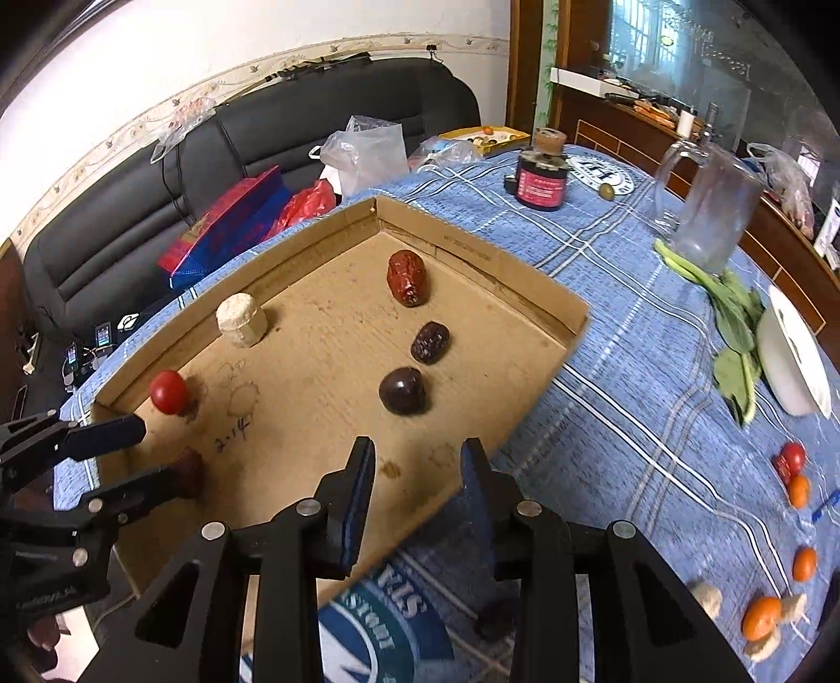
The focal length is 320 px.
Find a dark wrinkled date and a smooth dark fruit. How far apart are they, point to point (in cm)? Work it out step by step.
Dark wrinkled date: at (431, 342), depth: about 18.5 cm
Smooth dark fruit: at (402, 390), depth: about 16.6 cm
Offset in the image plane: about 3.0 cm
Depth offset = 18.5 - 16.6 = 1.9 cm
Straight-line distance = sqrt(offset in the image plane^2 + depth offset^2) = sqrt(3.0^2 + 1.9^2) = 3.6 cm
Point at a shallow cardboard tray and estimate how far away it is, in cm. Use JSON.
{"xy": [541, 304], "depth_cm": 19.4}
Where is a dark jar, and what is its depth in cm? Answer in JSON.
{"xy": [541, 178], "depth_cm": 27.1}
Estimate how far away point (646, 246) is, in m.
0.270
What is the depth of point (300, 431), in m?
0.173
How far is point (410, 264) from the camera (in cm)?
21.4
